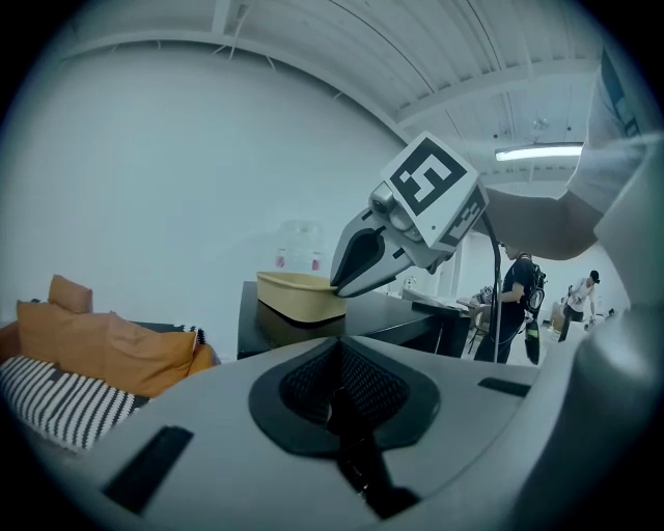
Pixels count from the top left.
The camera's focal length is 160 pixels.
- Quick one: point (213, 261) or point (271, 205), which is farther out from the camera? Answer in a sentence.
- Given point (271, 205) and point (213, 261), the farther one from the lens is point (271, 205).
- In this picture, how far from the camera is point (370, 270)? Answer in a sentence.
- The z-distance from the camera to point (370, 270) is 171 millimeters.
- Camera distance of point (227, 302)? Answer in a sentence.
- Point (227, 302) has a depth from the camera of 730 millimeters.
